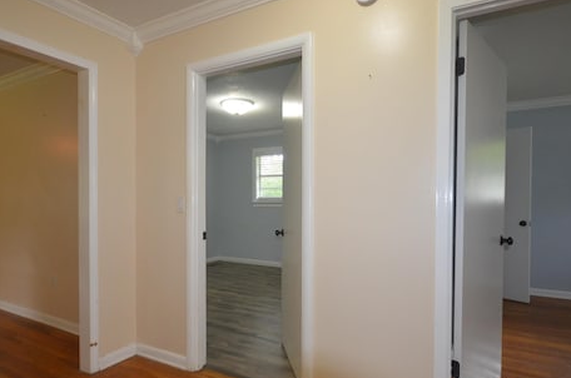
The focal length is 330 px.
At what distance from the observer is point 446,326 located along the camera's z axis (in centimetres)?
154

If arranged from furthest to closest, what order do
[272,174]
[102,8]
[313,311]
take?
[272,174], [102,8], [313,311]

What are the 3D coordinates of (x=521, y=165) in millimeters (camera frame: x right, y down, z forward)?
(2863, -272, 4043)

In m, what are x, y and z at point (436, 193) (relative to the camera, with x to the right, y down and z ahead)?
(0.72, 0.02, 1.57)

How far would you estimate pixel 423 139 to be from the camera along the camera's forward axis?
1.61 metres

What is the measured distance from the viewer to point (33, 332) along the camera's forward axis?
2.87 m

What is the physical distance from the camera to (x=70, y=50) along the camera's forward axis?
219 cm

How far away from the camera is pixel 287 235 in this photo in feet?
8.10

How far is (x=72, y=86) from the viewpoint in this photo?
2.86 m

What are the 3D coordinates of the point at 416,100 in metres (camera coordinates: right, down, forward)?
(0.64, -0.43, 1.63)

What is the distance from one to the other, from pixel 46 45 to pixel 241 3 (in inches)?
49.5

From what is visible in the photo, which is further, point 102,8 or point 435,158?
point 102,8

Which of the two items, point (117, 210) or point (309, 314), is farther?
point (117, 210)

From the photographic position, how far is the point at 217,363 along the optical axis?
2.35 m

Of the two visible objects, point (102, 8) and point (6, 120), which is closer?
point (102, 8)

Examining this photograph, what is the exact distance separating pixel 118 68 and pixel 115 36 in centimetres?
22

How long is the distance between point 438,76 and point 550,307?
3.78 metres

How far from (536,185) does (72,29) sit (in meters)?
5.29

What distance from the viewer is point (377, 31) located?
1713mm

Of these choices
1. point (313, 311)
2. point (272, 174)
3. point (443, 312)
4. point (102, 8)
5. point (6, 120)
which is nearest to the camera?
point (443, 312)

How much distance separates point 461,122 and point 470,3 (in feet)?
1.72

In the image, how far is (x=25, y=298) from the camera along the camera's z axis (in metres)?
3.25

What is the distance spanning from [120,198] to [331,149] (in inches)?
64.5
